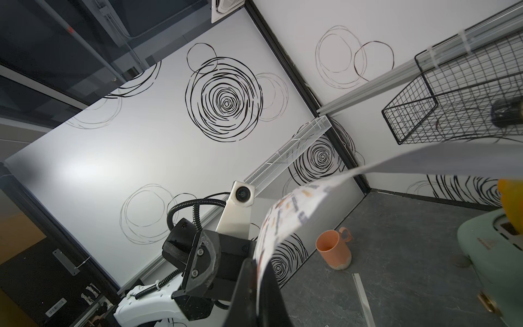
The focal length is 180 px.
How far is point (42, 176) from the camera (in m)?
0.607
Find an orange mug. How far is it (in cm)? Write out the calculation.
Location: (331, 253)
Endpoints: (323, 258), (352, 237)
Size in pixels = sqrt((352 - 323)^2 + (258 - 237)^2) = 36 px
True size: about 12.8 cm
Depth = focal length * true size / size in pixels = 180 * 12.8 / 36 = 64.0 cm
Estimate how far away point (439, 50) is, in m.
0.379
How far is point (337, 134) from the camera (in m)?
0.836
